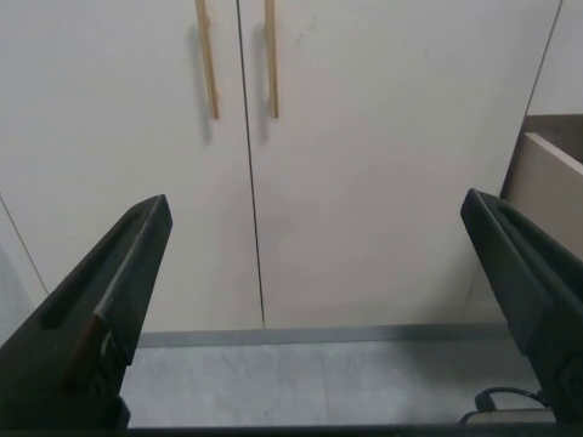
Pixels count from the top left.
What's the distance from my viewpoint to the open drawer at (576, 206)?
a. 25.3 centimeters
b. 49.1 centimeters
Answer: b
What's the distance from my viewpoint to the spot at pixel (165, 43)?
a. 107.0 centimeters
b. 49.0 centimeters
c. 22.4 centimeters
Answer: b
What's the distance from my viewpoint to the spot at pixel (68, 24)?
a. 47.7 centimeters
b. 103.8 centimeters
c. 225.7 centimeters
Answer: a
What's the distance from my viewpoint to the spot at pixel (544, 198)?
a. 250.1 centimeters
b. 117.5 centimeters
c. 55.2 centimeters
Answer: c
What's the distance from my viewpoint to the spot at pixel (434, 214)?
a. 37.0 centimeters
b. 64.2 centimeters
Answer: b
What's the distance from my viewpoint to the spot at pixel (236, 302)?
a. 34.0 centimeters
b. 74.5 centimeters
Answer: b
